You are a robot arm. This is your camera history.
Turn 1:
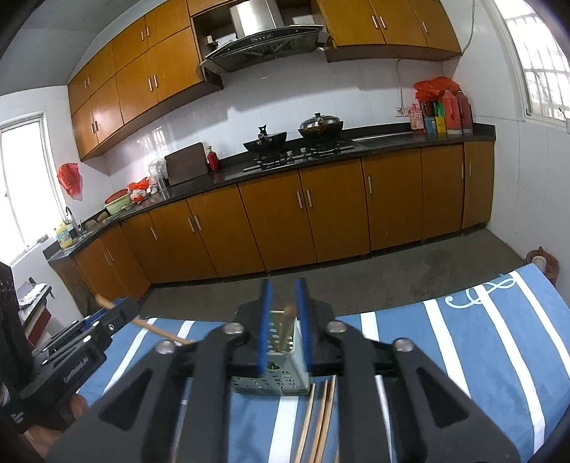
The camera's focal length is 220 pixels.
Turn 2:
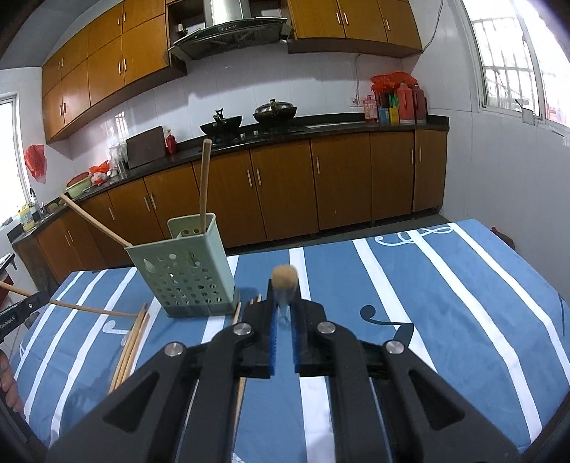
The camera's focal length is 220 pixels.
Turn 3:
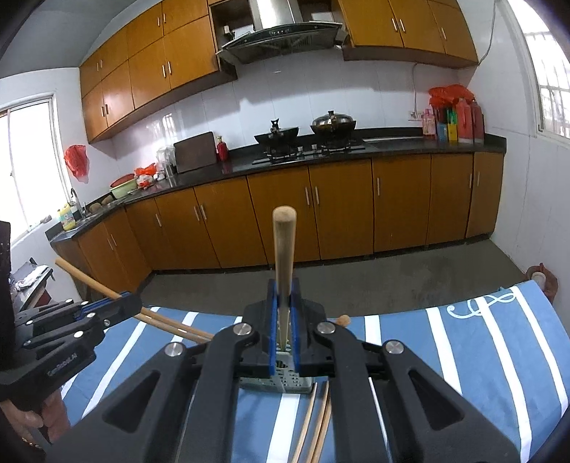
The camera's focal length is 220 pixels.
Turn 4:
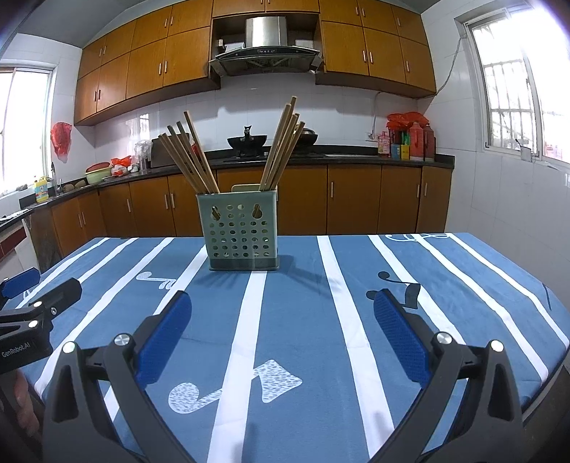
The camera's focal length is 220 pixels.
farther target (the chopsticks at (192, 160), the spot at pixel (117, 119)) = The spot at pixel (117, 119).
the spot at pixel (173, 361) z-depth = 0.20 m.
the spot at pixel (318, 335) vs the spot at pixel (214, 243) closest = The spot at pixel (318, 335).
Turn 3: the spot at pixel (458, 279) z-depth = 1.10 m.
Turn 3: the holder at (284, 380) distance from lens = 0.26 m.
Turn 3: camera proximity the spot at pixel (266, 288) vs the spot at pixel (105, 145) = The spot at pixel (266, 288).
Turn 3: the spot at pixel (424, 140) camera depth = 1.33 m.
